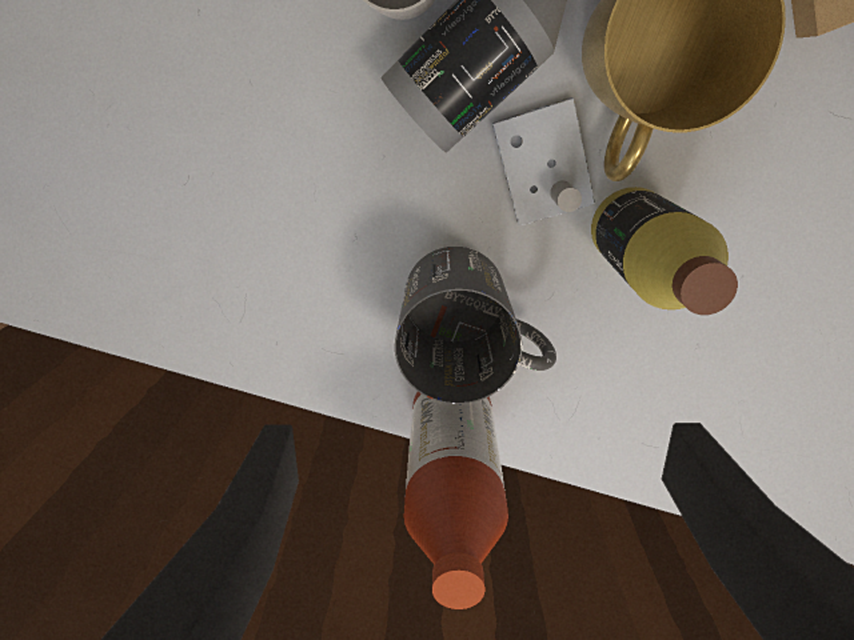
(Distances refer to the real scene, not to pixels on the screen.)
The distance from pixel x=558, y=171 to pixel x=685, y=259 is 13.1 cm.
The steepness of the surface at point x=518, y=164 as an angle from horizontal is 0 deg.
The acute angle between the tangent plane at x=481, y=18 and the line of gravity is 64 deg.
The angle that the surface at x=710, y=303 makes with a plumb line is 90 deg.
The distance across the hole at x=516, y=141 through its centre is 0.9 cm.
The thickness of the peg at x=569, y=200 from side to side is 1.7 cm.
